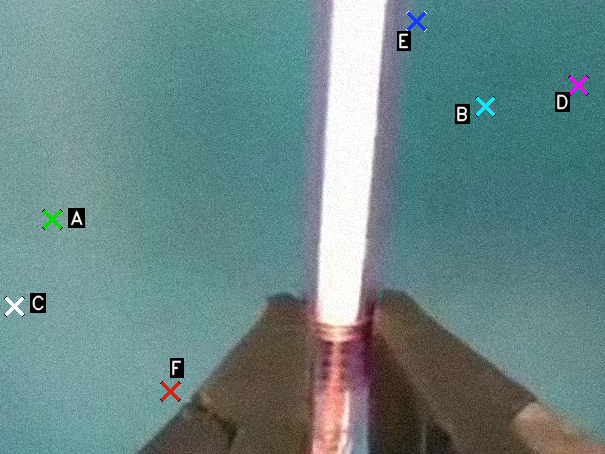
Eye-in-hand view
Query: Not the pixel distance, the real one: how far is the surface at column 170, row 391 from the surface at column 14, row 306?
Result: 0.033 m
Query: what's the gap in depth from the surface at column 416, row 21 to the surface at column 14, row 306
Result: 0.023 m
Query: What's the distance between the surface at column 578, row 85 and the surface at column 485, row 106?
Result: 0.014 m
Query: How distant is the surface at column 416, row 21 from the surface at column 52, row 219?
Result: 0.070 m
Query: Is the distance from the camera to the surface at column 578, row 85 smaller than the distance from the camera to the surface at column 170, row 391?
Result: yes
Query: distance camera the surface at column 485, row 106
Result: 0.131 m
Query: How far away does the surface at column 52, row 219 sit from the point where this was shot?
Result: 0.143 m
